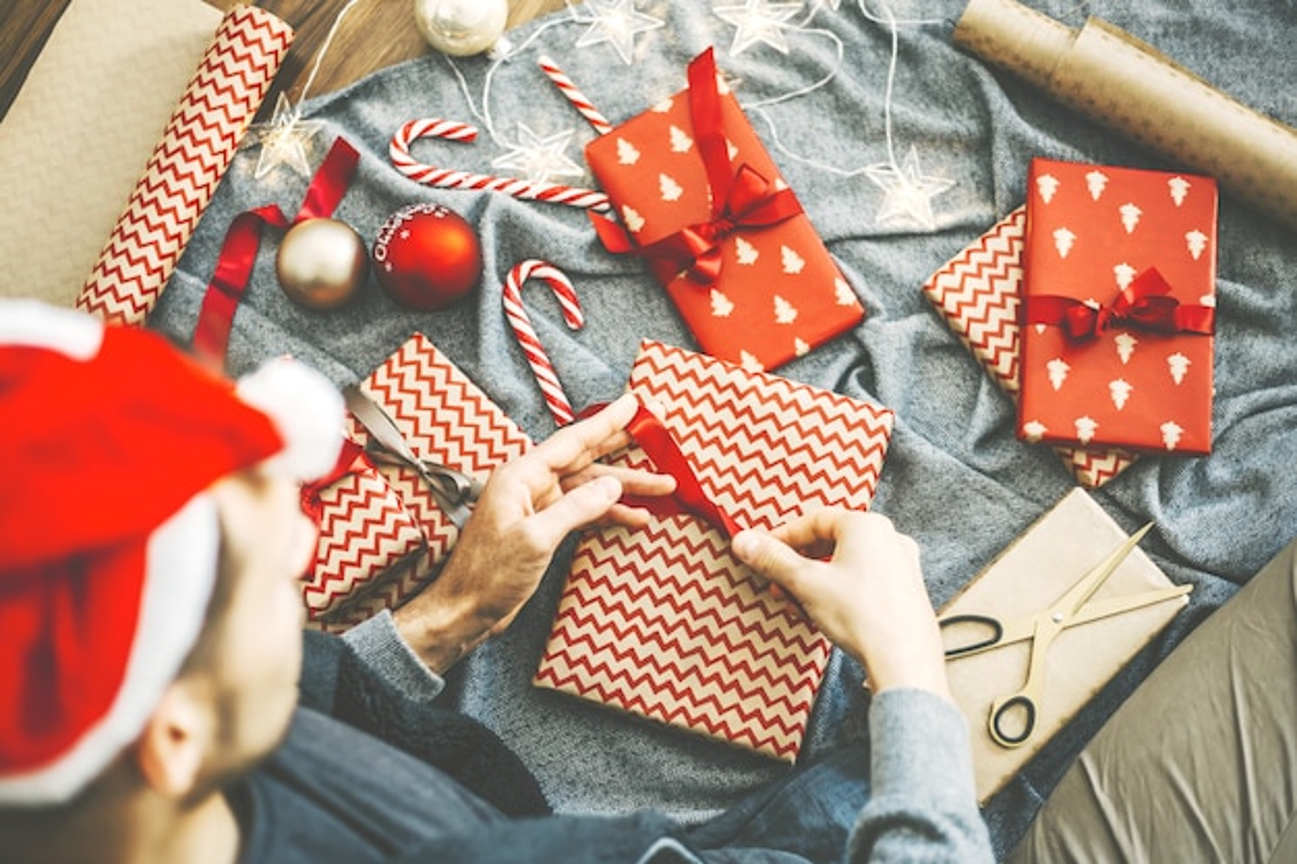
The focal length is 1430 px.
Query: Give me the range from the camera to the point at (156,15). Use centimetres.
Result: 117.0 centimetres
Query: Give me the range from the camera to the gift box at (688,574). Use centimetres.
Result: 102.6 centimetres
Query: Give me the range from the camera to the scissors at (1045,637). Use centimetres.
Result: 102.3 centimetres
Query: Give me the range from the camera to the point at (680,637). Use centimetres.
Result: 102.5 centimetres
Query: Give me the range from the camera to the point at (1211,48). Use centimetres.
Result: 114.7 centimetres
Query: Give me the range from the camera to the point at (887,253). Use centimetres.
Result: 114.2 centimetres
